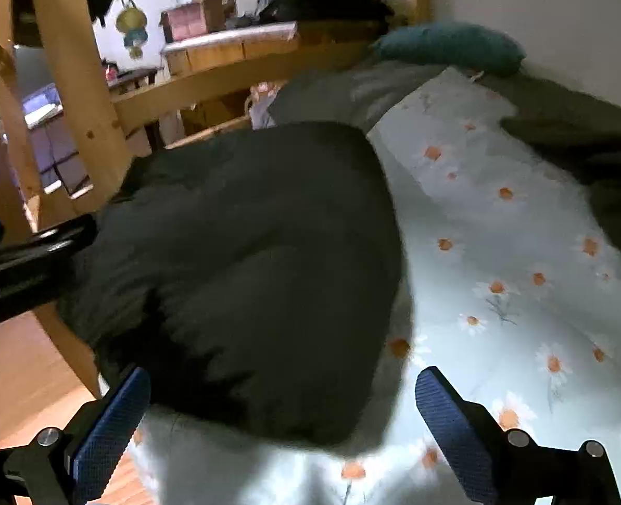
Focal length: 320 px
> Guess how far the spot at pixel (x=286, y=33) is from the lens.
75.4 centimetres
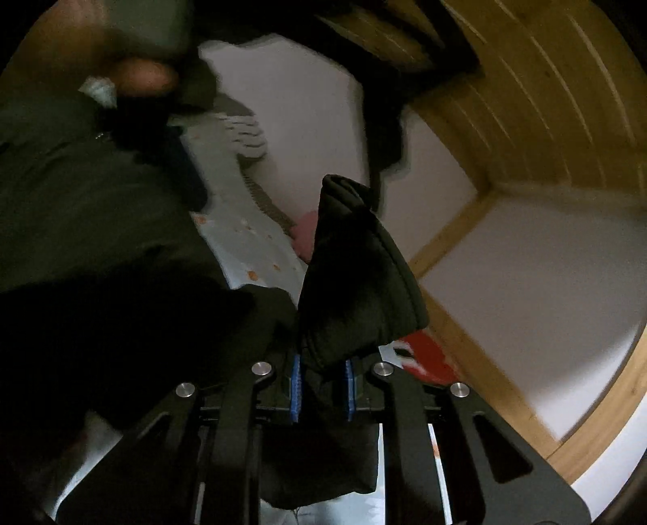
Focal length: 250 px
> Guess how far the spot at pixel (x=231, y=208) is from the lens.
55.1 centimetres
